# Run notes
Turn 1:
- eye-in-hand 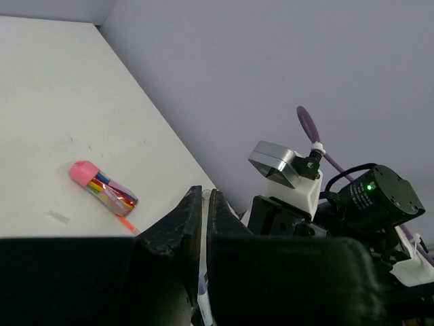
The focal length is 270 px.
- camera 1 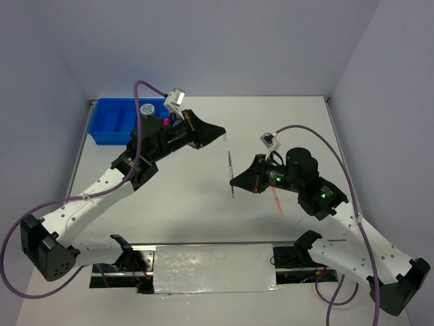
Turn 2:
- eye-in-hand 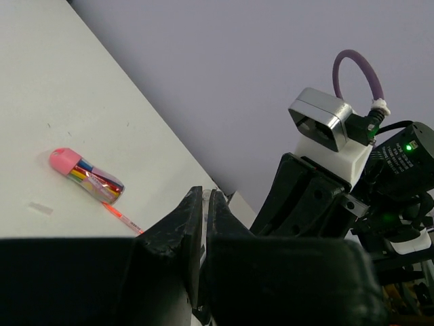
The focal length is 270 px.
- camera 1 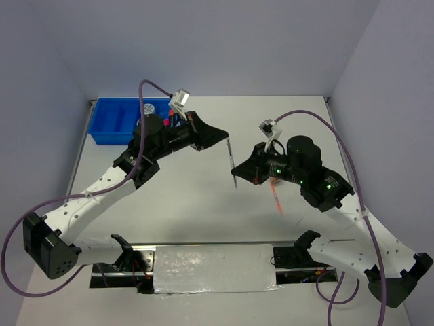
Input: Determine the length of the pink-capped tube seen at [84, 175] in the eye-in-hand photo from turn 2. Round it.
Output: 13 cm
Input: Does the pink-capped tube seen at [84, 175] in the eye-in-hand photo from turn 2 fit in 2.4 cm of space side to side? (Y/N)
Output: N
